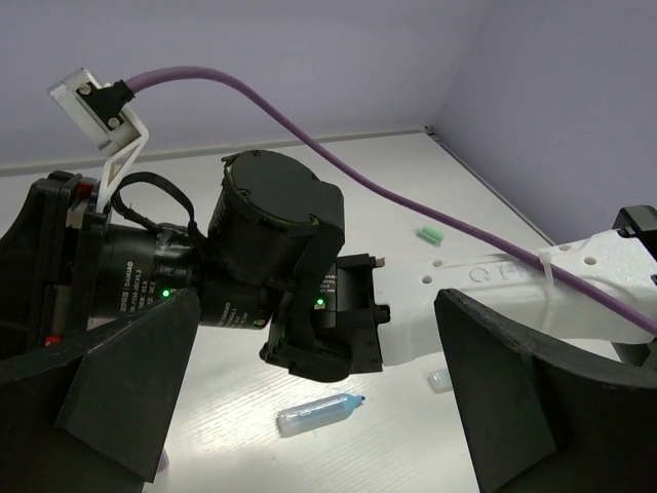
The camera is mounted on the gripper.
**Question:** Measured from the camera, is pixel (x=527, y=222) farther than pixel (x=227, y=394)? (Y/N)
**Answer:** Y

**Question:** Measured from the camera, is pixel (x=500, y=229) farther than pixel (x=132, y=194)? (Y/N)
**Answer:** Y

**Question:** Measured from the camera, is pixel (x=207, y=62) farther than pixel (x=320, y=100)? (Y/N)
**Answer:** N

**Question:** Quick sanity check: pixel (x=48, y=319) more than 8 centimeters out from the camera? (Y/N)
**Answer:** Y

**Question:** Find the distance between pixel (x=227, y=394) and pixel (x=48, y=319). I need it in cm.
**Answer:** 26.2 centimeters

